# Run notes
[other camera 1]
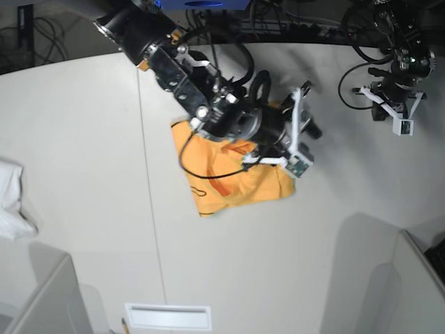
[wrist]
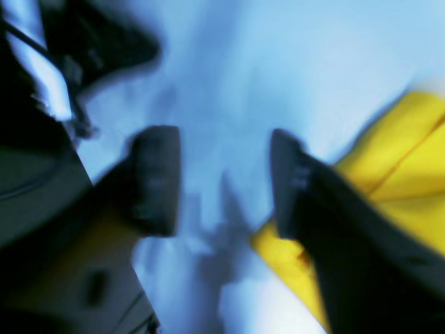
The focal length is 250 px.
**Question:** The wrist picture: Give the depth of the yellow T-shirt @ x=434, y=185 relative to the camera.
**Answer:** 20.5 centimeters

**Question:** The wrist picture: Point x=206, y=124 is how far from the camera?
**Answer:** 26.0 centimeters

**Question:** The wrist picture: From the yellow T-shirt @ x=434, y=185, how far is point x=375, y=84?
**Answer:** 10.0 centimeters

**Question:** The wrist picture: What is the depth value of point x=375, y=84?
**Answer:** 23.3 centimeters

